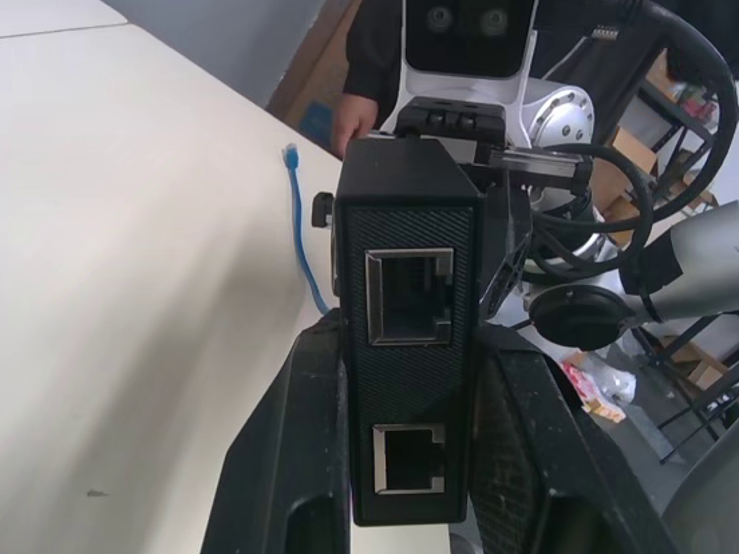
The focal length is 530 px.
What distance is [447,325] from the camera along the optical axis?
80 millimetres

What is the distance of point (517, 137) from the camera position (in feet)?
0.67

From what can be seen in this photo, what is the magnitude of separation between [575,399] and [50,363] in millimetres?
219

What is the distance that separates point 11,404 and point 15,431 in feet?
0.04

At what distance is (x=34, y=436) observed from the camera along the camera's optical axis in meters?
0.19

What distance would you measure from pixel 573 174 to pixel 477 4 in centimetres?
6.3

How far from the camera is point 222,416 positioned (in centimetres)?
25.4

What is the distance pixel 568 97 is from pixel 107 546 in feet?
0.96

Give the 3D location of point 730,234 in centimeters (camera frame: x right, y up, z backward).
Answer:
(19.7, 2.3, -28.9)

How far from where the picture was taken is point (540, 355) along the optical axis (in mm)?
78

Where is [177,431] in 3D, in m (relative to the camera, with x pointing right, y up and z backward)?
(-0.085, -0.069, -0.231)

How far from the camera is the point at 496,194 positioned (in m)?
0.17

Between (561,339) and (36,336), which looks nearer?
(36,336)

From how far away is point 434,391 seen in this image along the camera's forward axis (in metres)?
0.08

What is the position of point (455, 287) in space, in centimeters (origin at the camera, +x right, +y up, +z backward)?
(1.3, -0.2, -8.0)

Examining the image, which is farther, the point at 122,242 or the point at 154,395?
the point at 122,242

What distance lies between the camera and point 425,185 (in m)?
0.08

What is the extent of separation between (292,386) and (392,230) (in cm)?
2.7

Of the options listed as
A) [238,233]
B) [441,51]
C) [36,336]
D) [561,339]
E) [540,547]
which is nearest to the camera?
[540,547]

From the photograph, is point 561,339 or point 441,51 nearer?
point 441,51

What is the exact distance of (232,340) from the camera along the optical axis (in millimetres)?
298

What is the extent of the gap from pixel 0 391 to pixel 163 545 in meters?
0.09

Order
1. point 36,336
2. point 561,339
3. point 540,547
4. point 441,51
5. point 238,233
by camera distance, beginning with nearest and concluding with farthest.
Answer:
point 540,547 < point 441,51 < point 36,336 < point 561,339 < point 238,233
